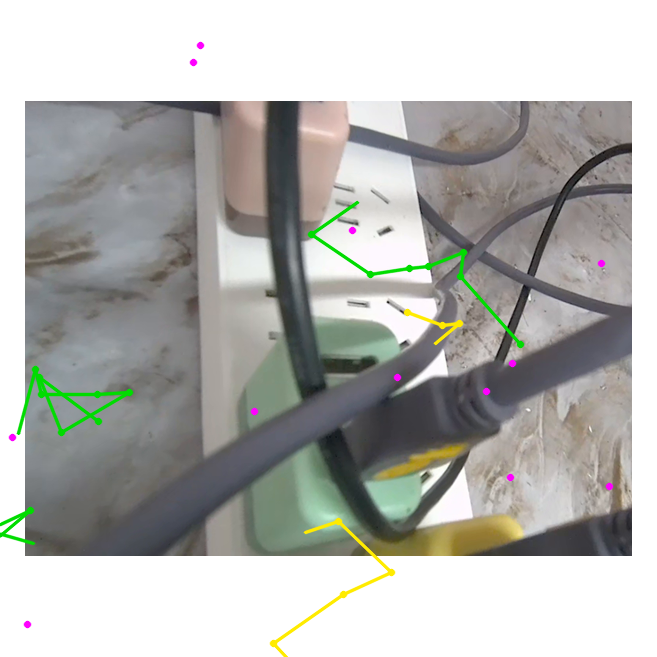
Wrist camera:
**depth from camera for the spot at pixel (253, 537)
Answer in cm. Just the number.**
12

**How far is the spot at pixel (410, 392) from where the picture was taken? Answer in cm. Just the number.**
8

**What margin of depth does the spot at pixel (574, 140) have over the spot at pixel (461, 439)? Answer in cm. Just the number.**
23

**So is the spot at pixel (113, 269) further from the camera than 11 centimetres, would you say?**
yes

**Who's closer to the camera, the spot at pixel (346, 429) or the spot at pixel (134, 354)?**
spot at pixel (346, 429)

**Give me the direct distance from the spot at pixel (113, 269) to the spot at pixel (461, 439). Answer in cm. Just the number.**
13

